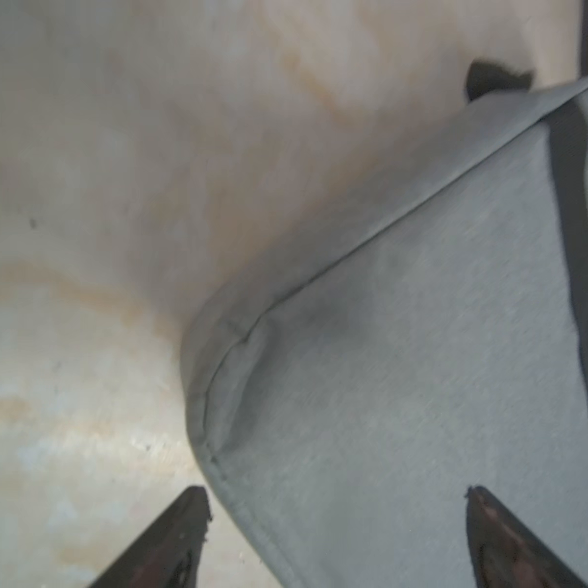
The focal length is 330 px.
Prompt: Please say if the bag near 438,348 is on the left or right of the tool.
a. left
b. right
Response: b. right

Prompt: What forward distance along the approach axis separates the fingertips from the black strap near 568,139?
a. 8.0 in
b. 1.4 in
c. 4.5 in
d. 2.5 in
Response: c. 4.5 in

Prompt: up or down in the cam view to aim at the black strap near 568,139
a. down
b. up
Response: b. up

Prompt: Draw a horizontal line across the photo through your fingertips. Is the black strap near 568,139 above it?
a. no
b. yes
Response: b. yes

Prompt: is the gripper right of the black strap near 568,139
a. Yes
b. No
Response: b. No

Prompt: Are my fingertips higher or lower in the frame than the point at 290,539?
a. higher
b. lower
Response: a. higher

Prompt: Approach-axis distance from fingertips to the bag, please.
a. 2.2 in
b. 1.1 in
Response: a. 2.2 in

